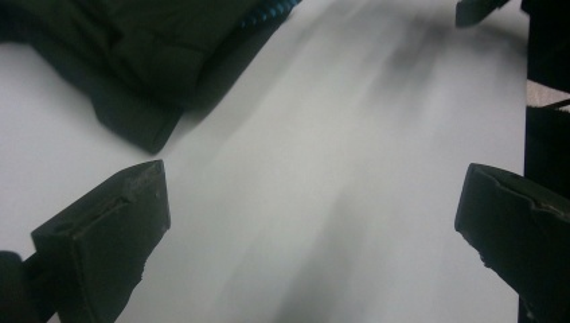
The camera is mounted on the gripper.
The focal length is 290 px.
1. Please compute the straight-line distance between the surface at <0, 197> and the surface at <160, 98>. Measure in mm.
about 86 mm
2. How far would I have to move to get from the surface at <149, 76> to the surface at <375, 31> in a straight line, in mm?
about 211 mm
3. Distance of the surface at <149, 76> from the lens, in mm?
about 155 mm
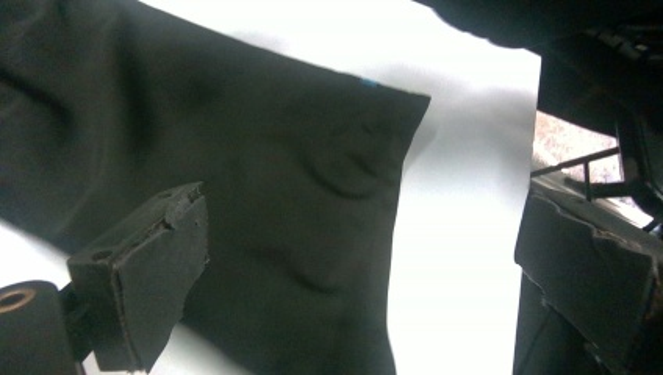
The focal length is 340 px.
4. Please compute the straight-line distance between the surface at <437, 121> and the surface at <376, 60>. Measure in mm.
about 80 mm
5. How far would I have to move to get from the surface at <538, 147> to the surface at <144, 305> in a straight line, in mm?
about 1349 mm
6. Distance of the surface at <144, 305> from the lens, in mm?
about 64 mm
